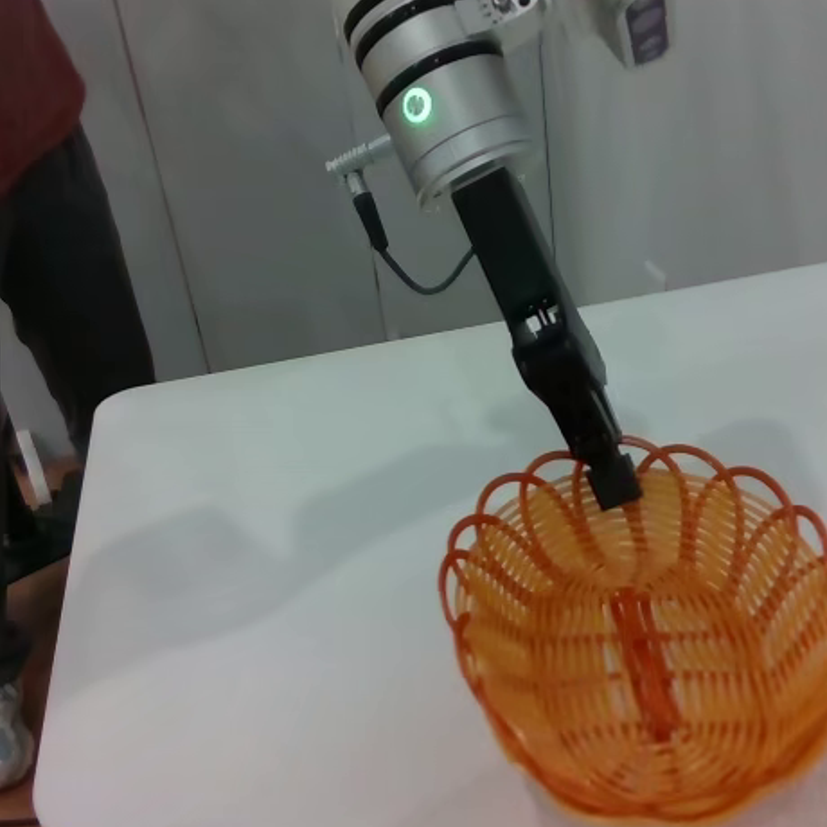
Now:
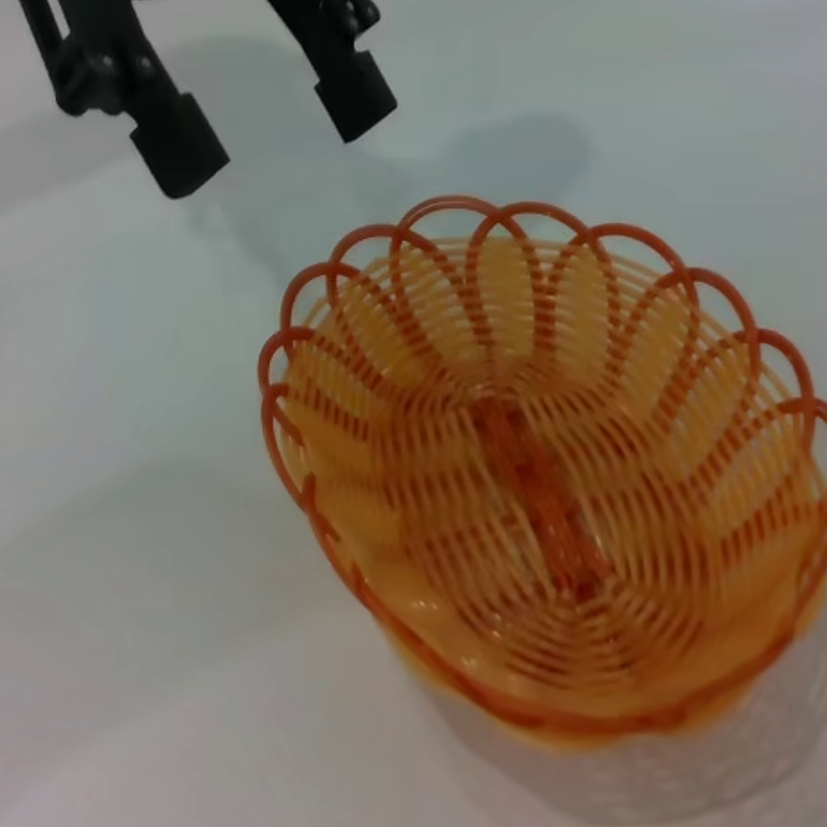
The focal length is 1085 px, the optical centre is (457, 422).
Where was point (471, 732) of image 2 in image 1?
out of view
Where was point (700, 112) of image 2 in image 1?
out of view
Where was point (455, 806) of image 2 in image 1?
out of view
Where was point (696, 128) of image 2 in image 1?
out of view
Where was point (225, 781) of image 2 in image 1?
out of view
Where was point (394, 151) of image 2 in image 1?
hidden
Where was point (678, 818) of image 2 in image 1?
out of view
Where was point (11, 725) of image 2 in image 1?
out of view
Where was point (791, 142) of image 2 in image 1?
out of view
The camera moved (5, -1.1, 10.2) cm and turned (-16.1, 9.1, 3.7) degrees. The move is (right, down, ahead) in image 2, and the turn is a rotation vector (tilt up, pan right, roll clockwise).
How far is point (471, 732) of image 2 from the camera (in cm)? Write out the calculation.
Match in image 1: out of view, so can't triangulate
Depth ≈ 28.0 cm
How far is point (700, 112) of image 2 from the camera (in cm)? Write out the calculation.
Match in image 1: out of view, so can't triangulate
Depth ≈ 49.8 cm
